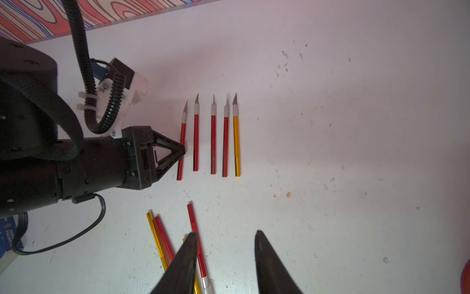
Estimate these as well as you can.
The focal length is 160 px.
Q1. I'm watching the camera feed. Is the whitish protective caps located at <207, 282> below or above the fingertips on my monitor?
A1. below

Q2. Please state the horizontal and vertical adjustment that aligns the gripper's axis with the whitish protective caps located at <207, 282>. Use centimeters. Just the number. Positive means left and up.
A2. [+2.9, -17.8]

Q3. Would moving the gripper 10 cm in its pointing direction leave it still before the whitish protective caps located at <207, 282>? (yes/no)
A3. no

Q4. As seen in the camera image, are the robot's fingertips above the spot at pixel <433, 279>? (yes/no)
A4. yes

